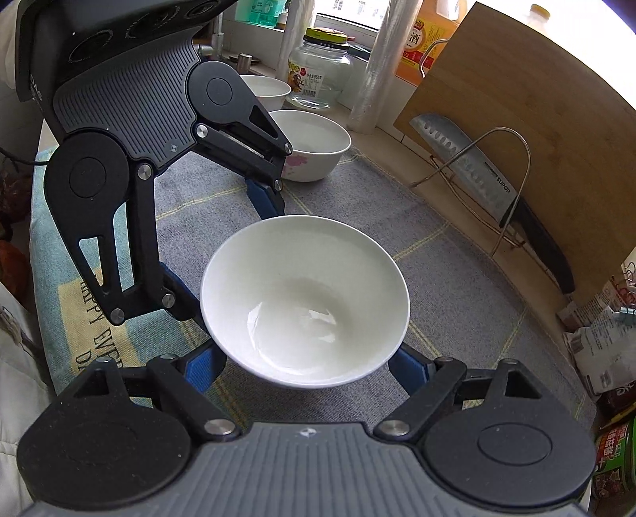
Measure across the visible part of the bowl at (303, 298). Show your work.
Actual size ~ 10.1 cm
Opposite edges: (200, 301), (409, 301)
Size in the image = 409 - 200 = 209 px
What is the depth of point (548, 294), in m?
0.321
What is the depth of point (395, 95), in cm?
43.0
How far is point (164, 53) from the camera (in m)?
0.106
